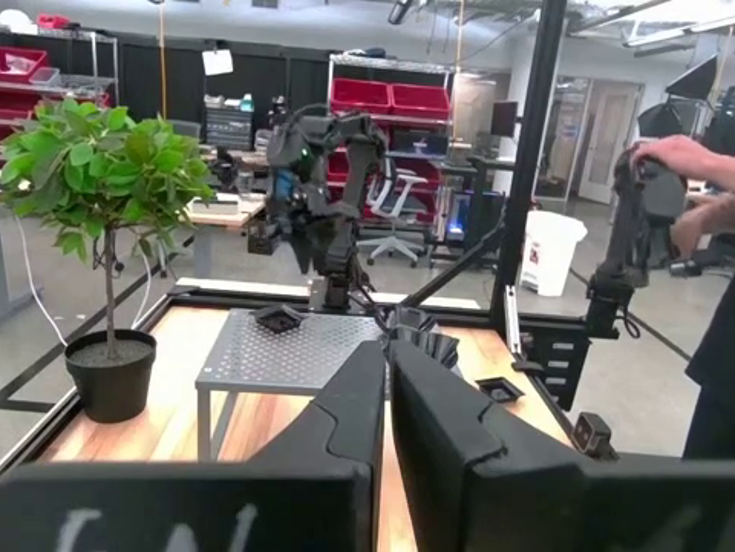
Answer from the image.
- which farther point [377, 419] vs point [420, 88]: point [420, 88]
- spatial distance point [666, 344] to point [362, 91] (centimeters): 313
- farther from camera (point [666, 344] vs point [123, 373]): point [666, 344]
